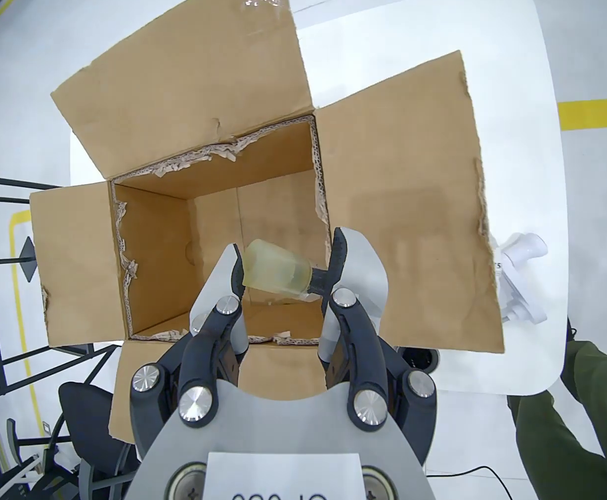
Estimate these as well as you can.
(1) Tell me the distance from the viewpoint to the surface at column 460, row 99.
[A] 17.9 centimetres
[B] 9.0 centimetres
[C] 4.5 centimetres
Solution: [A]
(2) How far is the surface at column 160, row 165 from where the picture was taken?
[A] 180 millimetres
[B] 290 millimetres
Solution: [B]
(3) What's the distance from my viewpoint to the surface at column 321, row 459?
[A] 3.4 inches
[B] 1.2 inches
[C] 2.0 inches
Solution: [C]
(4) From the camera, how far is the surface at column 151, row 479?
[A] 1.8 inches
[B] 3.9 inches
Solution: [A]
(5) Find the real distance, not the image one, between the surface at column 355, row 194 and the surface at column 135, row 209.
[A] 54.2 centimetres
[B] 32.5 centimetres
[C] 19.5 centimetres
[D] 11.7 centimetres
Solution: [B]
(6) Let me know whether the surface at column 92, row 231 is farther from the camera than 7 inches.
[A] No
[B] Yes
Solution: [B]
